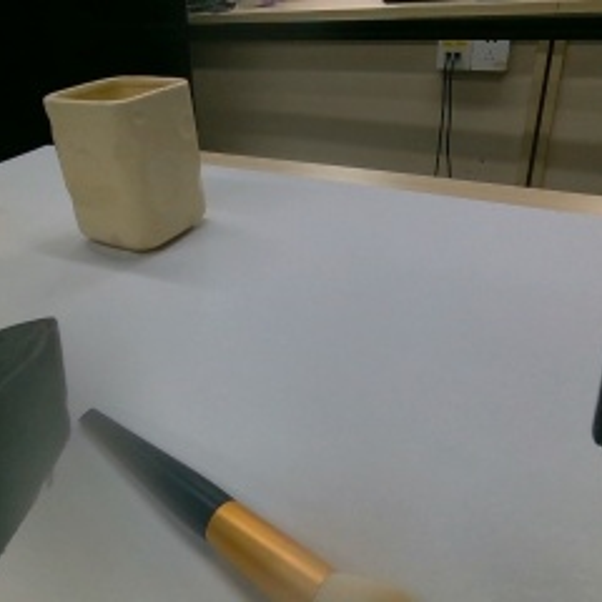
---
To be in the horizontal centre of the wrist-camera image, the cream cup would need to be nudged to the right.
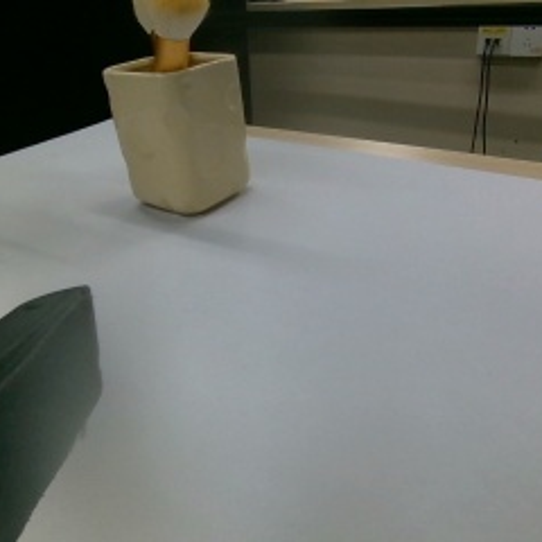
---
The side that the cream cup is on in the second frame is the left.
